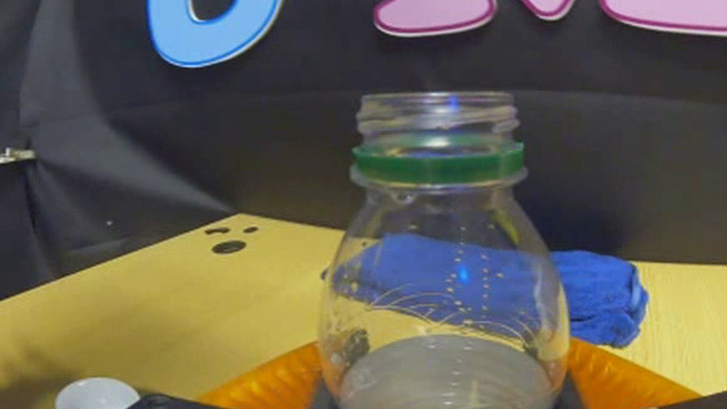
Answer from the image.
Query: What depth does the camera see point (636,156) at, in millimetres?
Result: 340 millimeters
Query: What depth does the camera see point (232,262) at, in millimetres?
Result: 578 millimeters
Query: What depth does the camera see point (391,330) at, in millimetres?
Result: 85 millimeters
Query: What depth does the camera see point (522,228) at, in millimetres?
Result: 89 millimeters
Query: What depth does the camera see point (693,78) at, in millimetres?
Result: 268 millimeters
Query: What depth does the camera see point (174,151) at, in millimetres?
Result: 723 millimeters
